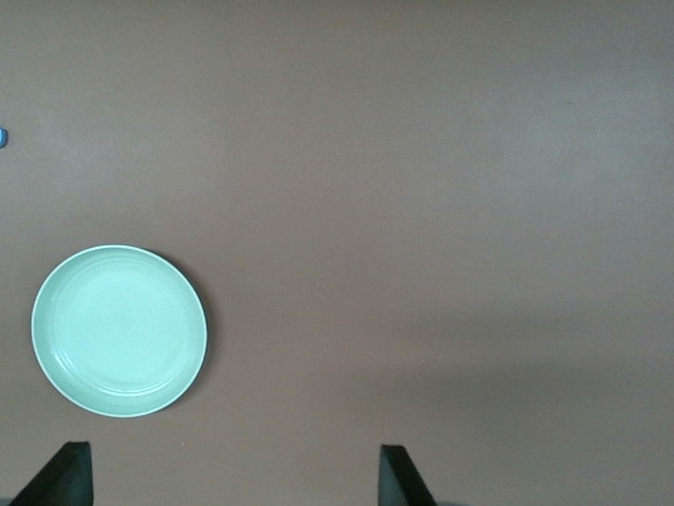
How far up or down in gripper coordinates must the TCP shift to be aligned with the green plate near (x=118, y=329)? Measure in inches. 1.9 down
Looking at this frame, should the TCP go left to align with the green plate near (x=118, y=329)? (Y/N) Y.
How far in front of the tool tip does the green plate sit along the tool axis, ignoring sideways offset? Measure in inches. 15.9
